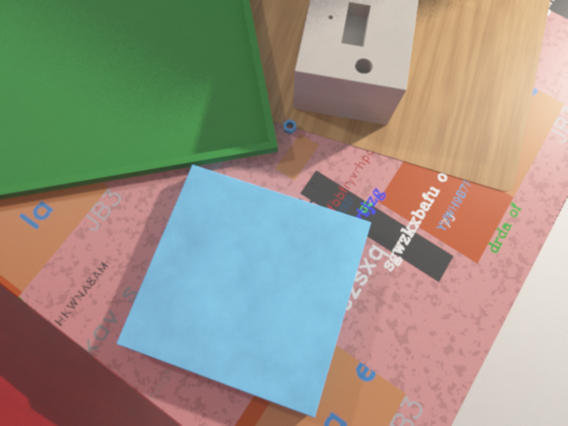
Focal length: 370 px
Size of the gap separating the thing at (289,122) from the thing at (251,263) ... 2.9in
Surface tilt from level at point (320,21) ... 0°
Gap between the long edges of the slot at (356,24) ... 0.9in
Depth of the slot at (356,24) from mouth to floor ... 0.7in
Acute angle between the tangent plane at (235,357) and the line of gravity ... 90°
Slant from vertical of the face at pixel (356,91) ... 0°
